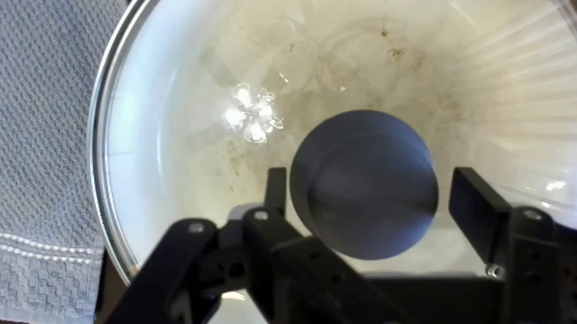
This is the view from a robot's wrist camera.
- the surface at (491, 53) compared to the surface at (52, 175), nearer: surface at (491, 53)
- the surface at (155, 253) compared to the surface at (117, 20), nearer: surface at (155, 253)
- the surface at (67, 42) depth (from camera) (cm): 25.8
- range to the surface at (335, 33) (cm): 24.4
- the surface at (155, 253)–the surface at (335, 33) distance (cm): 18.6
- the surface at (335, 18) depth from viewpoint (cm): 24.1
